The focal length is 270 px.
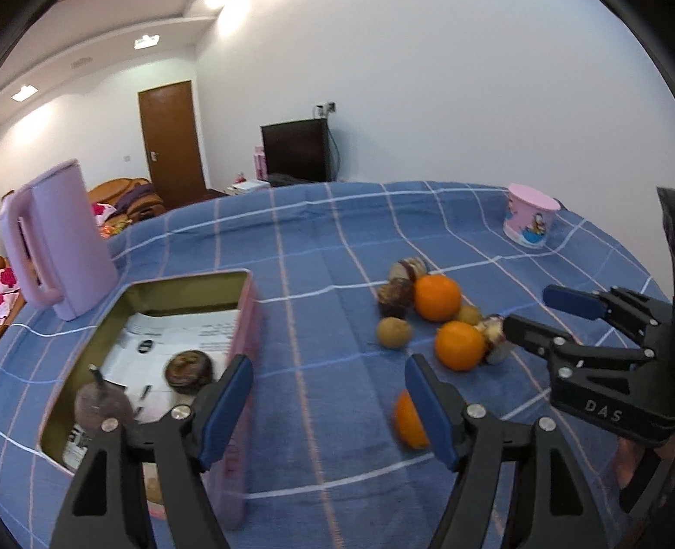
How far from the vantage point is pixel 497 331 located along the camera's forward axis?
0.175 m

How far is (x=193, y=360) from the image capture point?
6.50 inches

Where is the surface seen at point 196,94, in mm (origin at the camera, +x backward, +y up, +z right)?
(-3029, 2884, -2161)

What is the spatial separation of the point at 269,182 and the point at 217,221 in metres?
1.842

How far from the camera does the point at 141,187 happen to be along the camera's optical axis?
2575 millimetres

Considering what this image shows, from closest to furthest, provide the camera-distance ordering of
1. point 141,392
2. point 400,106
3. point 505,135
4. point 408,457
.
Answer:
point 408,457 < point 141,392 < point 505,135 < point 400,106

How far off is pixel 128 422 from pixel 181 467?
0.133 m

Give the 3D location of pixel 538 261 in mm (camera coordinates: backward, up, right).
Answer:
(-321, 25, 310)

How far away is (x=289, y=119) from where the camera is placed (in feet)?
5.983

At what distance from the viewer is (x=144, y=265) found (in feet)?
1.109

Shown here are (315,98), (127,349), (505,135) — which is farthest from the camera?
(315,98)

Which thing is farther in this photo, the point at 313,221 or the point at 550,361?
the point at 313,221

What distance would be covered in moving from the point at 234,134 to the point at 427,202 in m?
2.986

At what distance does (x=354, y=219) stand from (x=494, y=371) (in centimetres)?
28.8

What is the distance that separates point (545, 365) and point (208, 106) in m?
4.176

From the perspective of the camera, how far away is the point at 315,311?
0.804ft

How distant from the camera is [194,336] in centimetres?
21.6

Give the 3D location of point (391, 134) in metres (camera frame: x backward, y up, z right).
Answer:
(-1.264, 0.756, 0.293)

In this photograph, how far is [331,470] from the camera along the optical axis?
0.121 metres

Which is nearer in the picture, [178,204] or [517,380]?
[517,380]

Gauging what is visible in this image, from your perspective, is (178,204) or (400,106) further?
(178,204)

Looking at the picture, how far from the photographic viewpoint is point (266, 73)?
1.760 metres

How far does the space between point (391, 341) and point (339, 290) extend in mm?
92
